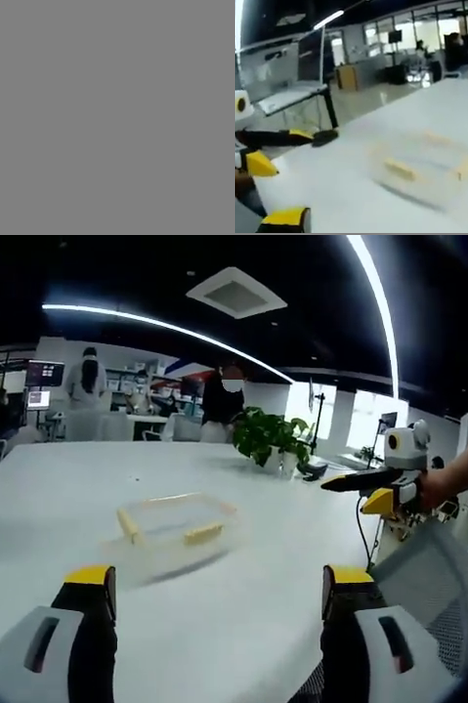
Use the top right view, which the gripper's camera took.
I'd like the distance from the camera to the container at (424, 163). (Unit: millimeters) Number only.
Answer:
405
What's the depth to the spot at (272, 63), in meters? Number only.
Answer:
5.228
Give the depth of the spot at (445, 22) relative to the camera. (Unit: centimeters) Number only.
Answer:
460.4
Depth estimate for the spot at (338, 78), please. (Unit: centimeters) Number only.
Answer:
557.3
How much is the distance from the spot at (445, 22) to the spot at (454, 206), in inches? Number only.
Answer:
222.6
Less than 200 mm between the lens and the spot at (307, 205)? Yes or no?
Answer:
no
